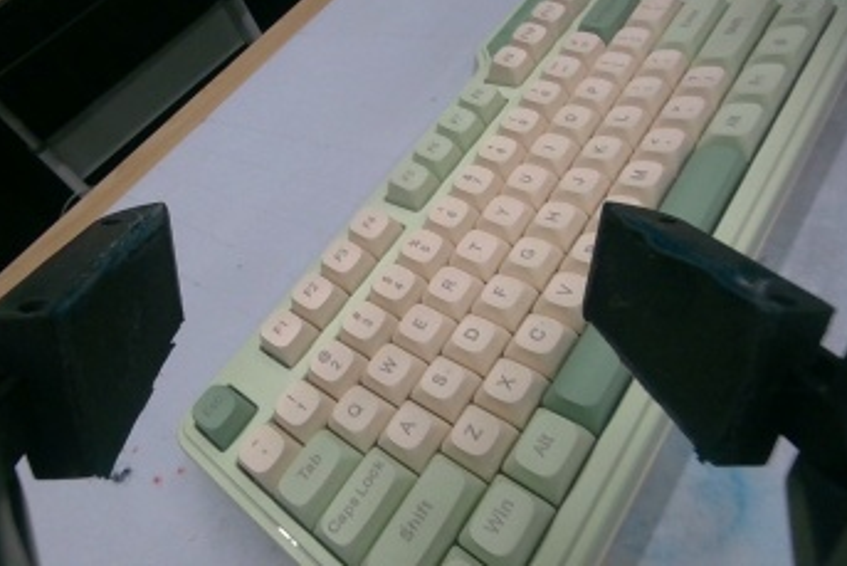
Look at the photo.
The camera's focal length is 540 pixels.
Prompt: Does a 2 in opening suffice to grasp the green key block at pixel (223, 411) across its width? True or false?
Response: true

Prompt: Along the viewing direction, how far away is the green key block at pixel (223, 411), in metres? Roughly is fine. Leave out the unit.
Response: 0.19

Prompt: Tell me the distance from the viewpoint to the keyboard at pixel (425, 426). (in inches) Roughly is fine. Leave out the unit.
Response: 7

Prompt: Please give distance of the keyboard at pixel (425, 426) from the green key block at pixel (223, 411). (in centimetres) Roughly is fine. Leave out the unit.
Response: 7

